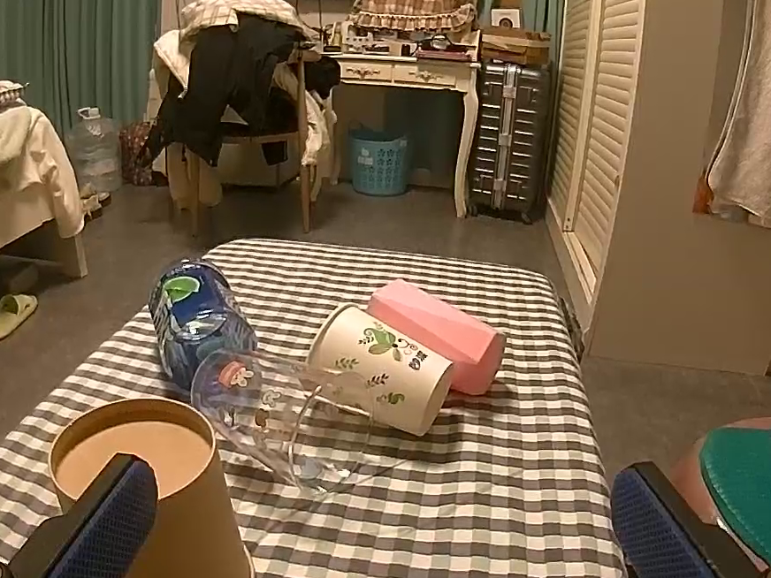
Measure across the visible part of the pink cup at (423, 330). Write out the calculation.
Actual span ≈ 10.3 cm
Edges: (369, 299), (495, 371)
Apparent span = sqrt((495 - 369)^2 + (371 - 299)^2) = 145 px
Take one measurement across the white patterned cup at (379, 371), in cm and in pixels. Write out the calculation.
Actual span ≈ 8.6 cm
Edges: (318, 335), (440, 406)
Apparent span = sqrt((440 - 318)^2 + (406 - 335)^2) = 141 px
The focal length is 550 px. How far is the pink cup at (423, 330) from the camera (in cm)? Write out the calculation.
Depth = focal length * actual span / apparent span = 550 * 10.3 / 145 = 39.1 cm
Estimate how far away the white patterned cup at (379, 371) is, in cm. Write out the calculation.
Depth = focal length * actual span / apparent span = 550 * 8.6 / 141 = 33.5 cm
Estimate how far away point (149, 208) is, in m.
2.341
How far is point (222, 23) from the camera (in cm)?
150.2
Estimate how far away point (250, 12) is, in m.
1.561
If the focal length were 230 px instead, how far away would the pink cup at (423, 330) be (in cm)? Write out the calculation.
Depth = focal length * actual span / apparent span = 230 * 10.3 / 145 = 16.3 cm
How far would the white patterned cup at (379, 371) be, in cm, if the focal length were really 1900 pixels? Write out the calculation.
Depth = focal length * actual span / apparent span = 1900 * 8.6 / 141 = 115.9 cm
